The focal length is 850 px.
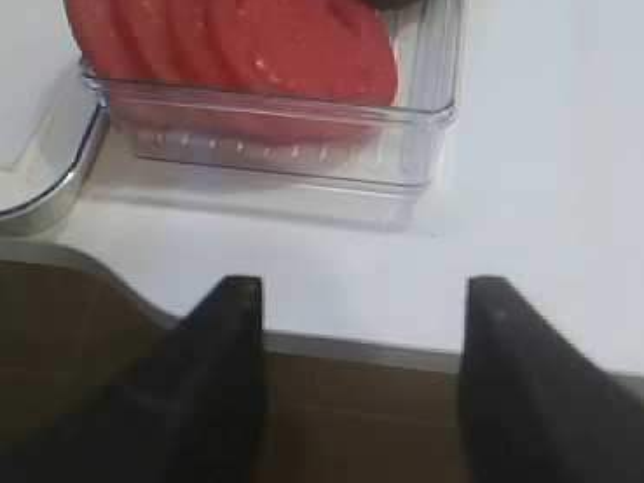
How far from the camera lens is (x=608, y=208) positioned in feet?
1.081

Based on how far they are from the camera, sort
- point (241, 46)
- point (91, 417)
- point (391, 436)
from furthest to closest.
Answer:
point (391, 436), point (241, 46), point (91, 417)

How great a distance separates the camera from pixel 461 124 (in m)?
0.350

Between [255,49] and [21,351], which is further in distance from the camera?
[21,351]

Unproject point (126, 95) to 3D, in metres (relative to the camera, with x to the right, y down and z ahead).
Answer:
(-0.067, -0.050, 0.292)

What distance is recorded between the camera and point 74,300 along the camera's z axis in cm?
118.3

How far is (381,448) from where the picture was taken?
1087 mm

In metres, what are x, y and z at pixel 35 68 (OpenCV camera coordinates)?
(-0.122, -0.074, 0.367)

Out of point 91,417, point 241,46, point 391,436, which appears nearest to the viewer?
point 91,417

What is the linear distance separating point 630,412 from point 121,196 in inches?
10.82

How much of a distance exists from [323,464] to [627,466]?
3.388ft

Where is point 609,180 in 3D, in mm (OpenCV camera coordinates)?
(115, -24, 336)

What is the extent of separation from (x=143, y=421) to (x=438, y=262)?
24.6 centimetres

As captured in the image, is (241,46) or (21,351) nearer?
(241,46)

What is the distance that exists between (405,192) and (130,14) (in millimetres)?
122

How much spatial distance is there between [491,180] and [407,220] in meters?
0.039

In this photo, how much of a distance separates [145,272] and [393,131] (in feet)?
0.351

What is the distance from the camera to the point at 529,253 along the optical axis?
12.58 inches

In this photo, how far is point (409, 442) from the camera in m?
1.091

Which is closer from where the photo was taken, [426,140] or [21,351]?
[426,140]

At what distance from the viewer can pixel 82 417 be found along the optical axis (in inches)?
3.19

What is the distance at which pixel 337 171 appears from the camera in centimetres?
33.2

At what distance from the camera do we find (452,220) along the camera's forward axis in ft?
1.073
